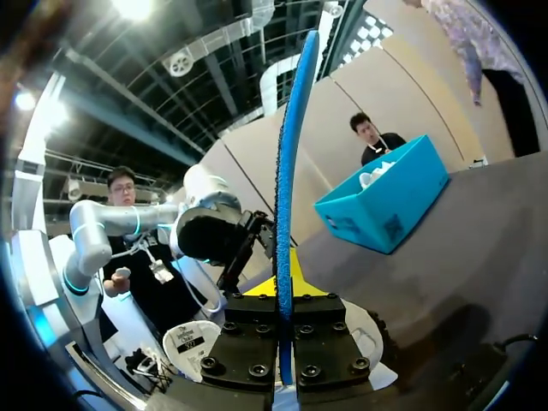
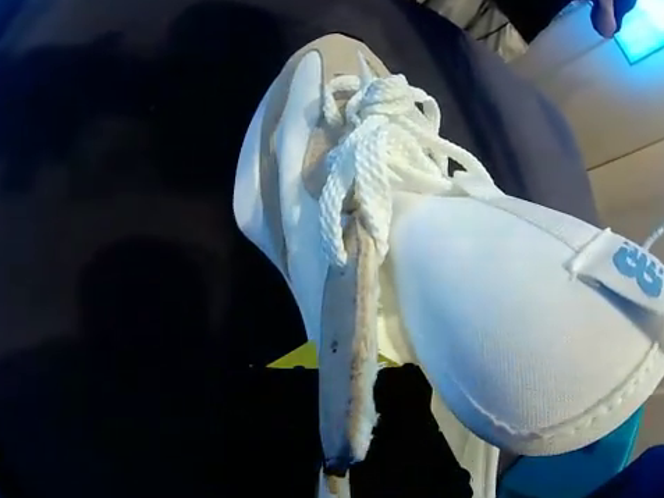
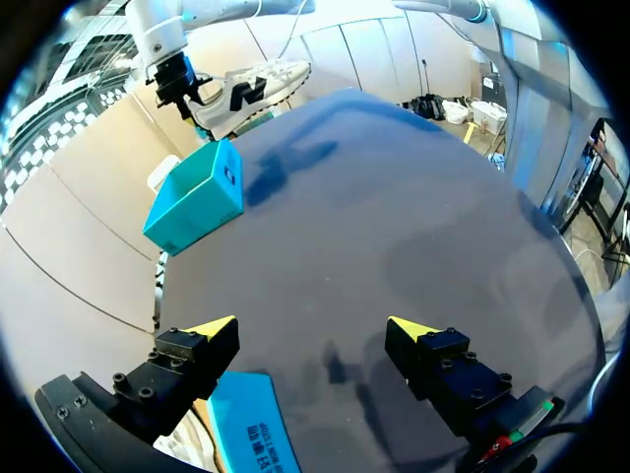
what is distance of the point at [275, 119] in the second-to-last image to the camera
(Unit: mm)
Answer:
133 millimetres.
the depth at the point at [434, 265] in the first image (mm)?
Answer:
193 millimetres.
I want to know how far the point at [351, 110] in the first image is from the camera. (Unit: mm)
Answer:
1639 millimetres.
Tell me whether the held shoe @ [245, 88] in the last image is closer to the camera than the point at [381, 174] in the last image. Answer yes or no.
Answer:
Yes.
